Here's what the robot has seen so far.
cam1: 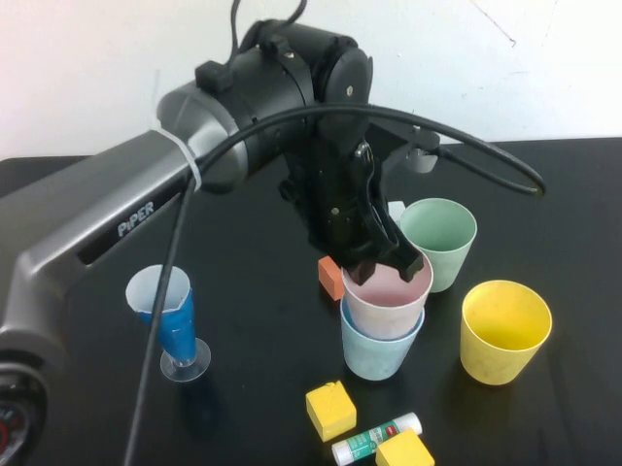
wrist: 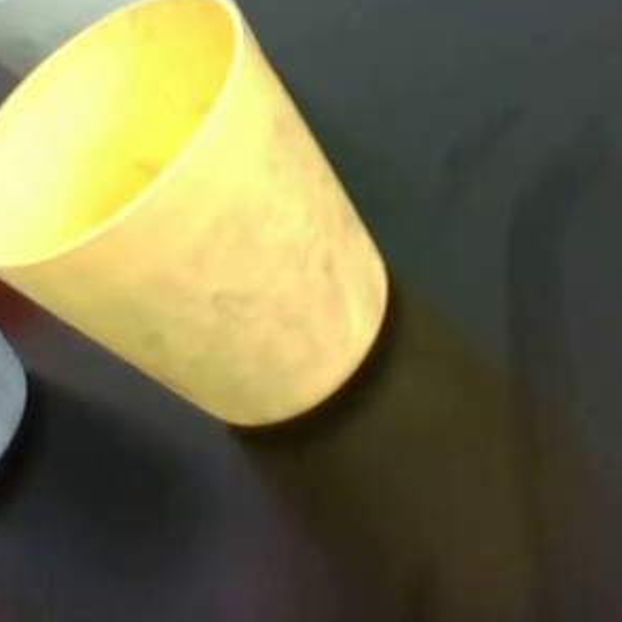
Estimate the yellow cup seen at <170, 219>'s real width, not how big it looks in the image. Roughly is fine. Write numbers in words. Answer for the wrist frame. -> seven centimetres
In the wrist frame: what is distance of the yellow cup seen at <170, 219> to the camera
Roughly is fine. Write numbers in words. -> twenty-five centimetres
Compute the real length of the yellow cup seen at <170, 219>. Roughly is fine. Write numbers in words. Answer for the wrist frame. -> ten centimetres
